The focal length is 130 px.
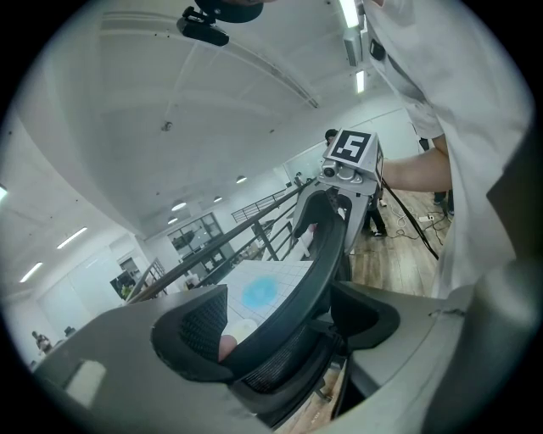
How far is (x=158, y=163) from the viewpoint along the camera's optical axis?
2.455 m

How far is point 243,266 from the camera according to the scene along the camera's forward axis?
1029 mm

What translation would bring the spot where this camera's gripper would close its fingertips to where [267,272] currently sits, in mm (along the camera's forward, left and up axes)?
(674, 43, -287)

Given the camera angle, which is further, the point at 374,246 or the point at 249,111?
the point at 249,111

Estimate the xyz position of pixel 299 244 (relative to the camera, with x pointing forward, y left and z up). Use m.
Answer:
(1.981, -0.421, -0.398)

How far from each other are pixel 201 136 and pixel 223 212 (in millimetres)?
3632

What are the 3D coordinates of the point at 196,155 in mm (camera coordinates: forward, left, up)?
(3174, 2224, 1858)

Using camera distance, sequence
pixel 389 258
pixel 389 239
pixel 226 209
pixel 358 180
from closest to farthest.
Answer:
pixel 358 180, pixel 389 258, pixel 389 239, pixel 226 209

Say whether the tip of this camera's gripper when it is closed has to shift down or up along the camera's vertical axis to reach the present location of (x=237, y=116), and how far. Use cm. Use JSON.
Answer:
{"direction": "up", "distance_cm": 265.8}

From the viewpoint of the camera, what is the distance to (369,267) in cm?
117.7

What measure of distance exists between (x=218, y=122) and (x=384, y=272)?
13.435 ft

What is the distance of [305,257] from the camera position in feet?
6.426

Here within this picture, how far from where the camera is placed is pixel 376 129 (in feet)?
9.882

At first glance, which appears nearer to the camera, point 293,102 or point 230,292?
point 230,292

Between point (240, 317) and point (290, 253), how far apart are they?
1.465 metres

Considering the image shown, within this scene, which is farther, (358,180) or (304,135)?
(304,135)

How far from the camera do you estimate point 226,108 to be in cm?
225.2

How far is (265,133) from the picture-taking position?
13.172 ft

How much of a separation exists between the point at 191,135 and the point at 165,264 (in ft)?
18.421

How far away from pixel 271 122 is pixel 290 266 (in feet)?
14.711

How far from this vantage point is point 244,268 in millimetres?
980

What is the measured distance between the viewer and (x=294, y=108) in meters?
3.325

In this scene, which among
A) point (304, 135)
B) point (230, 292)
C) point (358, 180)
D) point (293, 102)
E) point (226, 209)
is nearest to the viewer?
point (358, 180)

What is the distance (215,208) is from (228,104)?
4357 millimetres

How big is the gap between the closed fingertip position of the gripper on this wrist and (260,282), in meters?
0.692

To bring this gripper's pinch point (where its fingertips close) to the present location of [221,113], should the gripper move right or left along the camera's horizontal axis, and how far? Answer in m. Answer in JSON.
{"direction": "left", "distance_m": 1.195}

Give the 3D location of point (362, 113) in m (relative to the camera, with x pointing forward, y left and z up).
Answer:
(2.997, -2.952, 3.522)
